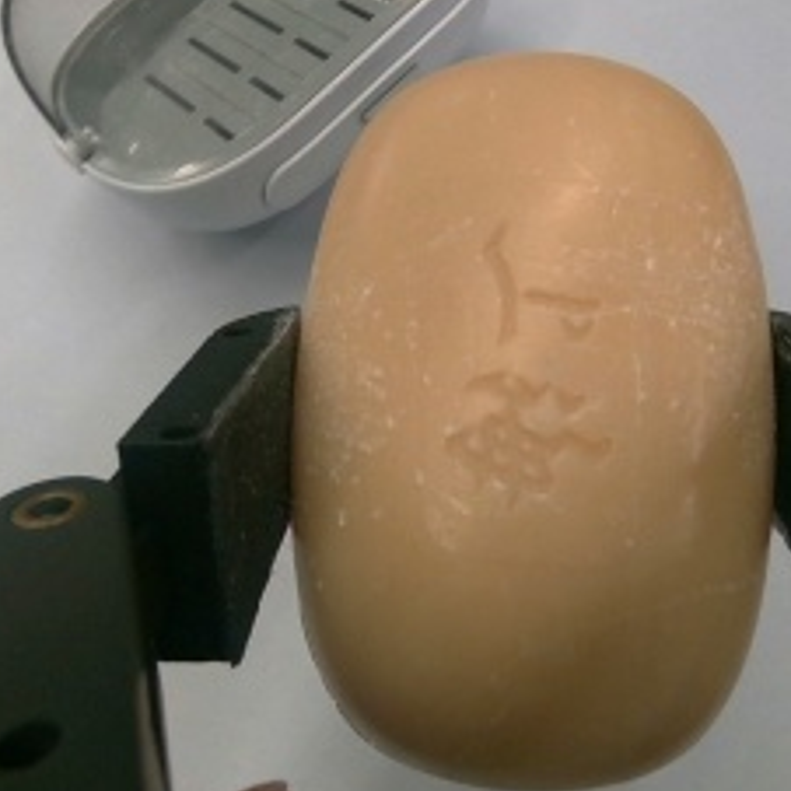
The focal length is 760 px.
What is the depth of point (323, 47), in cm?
19.5
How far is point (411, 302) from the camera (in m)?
0.088
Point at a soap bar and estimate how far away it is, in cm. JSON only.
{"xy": [533, 407], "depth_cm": 8.1}
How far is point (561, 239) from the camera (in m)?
0.087
